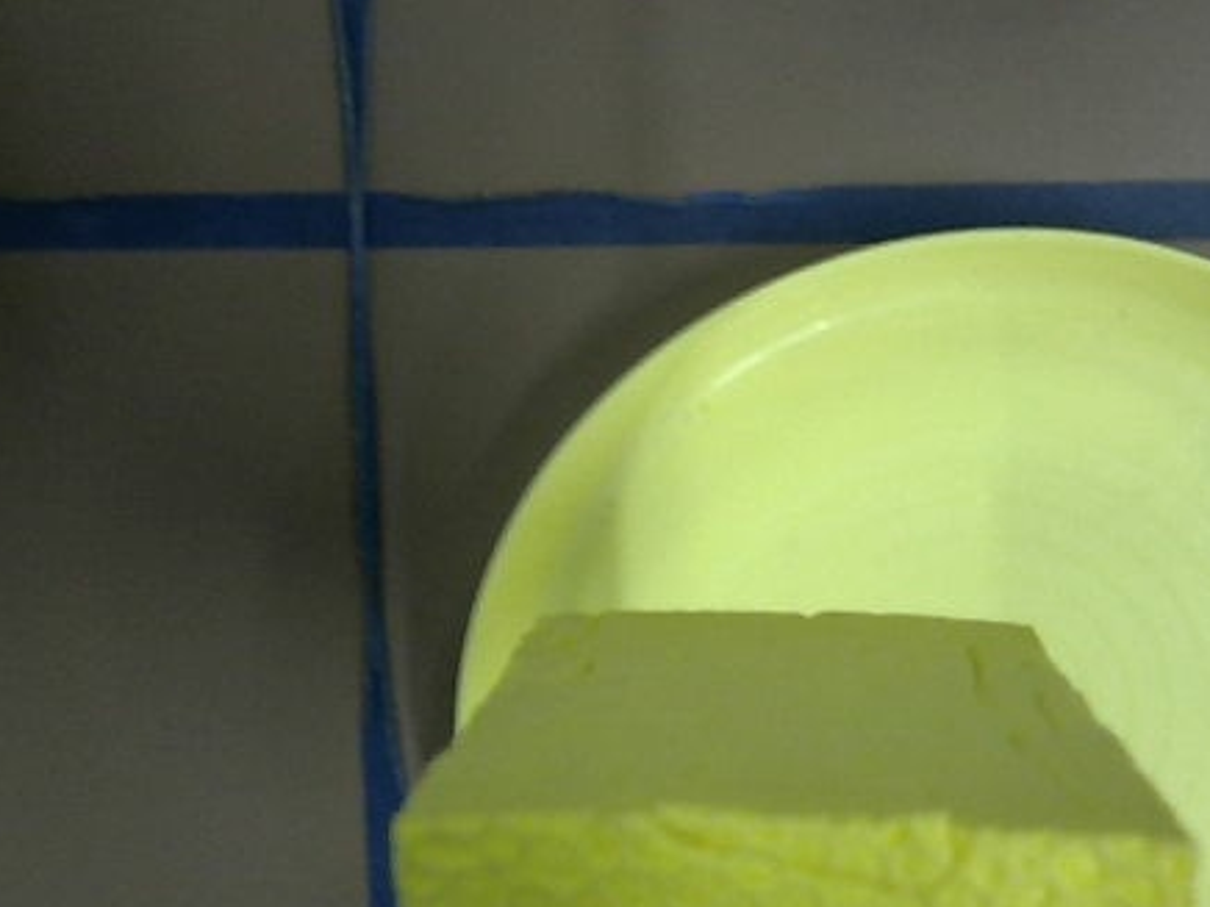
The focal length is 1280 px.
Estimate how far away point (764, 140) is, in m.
0.24
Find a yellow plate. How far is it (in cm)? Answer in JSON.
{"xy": [1100, 442], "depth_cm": 24.5}
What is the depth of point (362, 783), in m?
0.27
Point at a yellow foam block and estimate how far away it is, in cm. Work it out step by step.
Pixel: (761, 880)
Edges: (401, 882), (1191, 882)
Apparent size = 1191 - 401 = 790 px
True size ≈ 6.2 cm
Depth = focal length · true size / apparent size = 1280 · 6.2 / 790 = 10.0 cm
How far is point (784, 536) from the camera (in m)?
0.25
